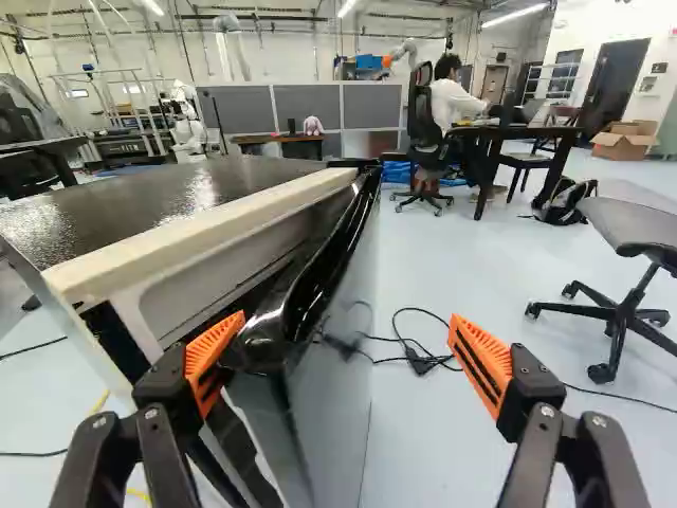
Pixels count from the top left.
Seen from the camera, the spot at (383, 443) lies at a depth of seven hundred eighty-four millimetres.
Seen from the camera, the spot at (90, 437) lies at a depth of ninety-one millimetres.
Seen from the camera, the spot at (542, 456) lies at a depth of eighty-seven millimetres.
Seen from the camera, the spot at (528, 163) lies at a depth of two thousand four hundred seventy-one millimetres.
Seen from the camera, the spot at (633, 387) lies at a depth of nine hundred twenty-four millimetres.
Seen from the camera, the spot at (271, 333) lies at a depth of one hundred forty-two millimetres.
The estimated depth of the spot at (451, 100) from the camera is two thousand fourteen millimetres.
